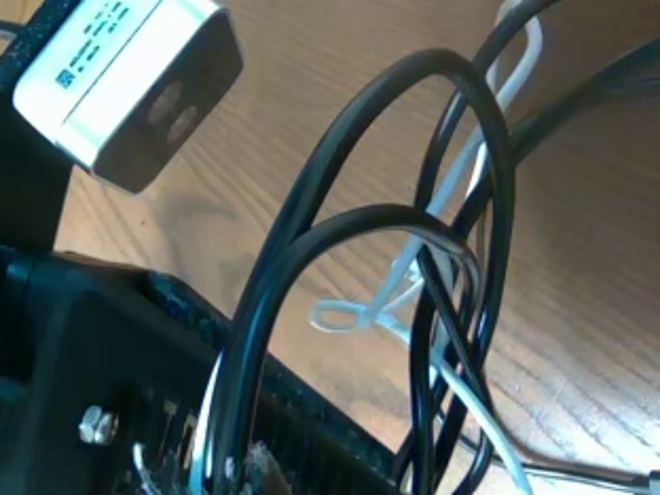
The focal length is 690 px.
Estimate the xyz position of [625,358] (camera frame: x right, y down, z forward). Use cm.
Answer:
(8.8, 3.4, 22.7)

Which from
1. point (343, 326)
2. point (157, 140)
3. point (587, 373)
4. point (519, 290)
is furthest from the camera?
point (343, 326)

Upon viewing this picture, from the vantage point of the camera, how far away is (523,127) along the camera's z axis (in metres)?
0.251

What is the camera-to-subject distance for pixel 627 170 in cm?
23.5

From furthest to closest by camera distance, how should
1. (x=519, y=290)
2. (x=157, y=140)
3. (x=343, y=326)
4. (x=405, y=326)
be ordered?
1. (x=343, y=326)
2. (x=405, y=326)
3. (x=519, y=290)
4. (x=157, y=140)

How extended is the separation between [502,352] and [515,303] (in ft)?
0.059

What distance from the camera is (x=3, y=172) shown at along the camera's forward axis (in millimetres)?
126

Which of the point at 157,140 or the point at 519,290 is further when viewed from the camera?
the point at 519,290

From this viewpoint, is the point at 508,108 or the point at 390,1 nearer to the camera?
the point at 508,108

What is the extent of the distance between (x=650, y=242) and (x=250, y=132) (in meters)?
0.227

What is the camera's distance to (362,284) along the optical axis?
313 mm

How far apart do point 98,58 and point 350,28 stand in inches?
9.07

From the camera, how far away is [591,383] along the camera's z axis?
9.20 inches

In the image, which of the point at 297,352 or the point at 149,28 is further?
the point at 297,352

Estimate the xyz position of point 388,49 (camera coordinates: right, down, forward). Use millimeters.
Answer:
(24, -88, 319)

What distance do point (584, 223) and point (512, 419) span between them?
0.071 m

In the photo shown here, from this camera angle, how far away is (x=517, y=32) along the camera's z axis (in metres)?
0.269

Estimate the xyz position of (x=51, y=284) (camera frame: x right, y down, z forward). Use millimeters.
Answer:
(-49, 6, 114)

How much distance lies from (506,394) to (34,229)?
0.179 meters

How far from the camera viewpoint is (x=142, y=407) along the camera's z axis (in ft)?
0.391

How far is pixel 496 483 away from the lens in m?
0.252

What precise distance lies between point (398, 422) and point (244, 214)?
15.4 centimetres

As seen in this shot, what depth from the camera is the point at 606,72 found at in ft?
0.778
